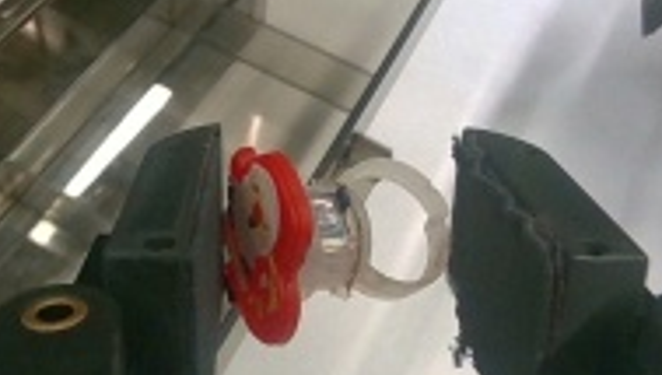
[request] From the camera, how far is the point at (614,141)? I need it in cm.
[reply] 31.5
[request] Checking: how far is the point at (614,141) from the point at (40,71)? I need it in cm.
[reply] 22.7
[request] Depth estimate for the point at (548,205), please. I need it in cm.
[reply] 8.4
